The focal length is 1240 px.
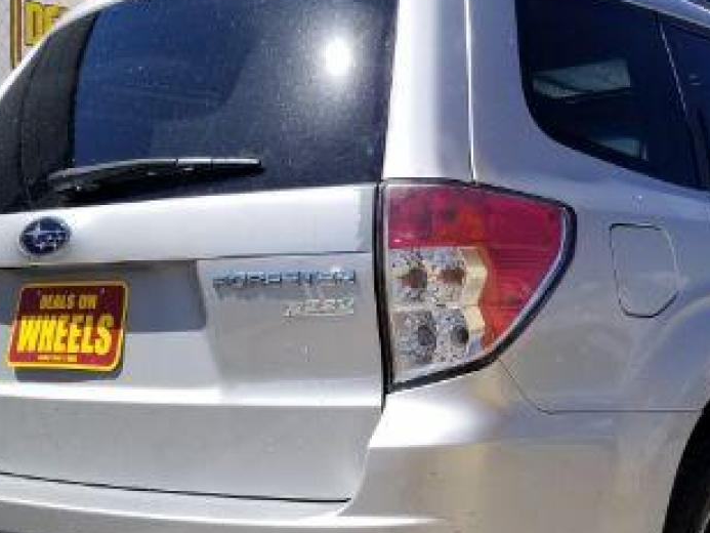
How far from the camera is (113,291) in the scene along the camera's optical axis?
2.63 metres

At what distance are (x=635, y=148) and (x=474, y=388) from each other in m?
0.93

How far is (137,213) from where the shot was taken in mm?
2583

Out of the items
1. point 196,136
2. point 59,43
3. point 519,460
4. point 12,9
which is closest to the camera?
point 519,460

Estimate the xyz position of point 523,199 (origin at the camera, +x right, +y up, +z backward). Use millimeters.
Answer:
(325, 130, -2386)

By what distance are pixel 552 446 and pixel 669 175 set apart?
940 mm

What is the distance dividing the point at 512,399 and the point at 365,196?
467 millimetres

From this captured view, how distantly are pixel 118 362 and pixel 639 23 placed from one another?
1.57 meters

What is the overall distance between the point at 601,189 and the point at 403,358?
64cm

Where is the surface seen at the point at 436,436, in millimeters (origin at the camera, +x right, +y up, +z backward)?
(147, -303, -2196)

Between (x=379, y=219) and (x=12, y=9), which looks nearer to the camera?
(x=379, y=219)

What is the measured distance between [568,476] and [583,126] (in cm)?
80

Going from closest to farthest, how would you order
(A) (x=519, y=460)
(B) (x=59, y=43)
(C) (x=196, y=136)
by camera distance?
(A) (x=519, y=460) < (C) (x=196, y=136) < (B) (x=59, y=43)

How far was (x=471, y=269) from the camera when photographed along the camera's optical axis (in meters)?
2.28

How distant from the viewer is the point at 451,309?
226 centimetres

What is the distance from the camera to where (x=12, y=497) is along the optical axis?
266cm

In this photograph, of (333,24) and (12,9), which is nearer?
(333,24)

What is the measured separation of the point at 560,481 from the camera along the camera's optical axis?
7.62 ft

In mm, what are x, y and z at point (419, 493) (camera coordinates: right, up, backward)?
(115, -405, -2189)

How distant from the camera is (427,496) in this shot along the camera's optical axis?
7.18 ft

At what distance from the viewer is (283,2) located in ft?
8.92

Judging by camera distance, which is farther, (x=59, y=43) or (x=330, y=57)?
(x=59, y=43)

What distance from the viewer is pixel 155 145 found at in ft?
9.02
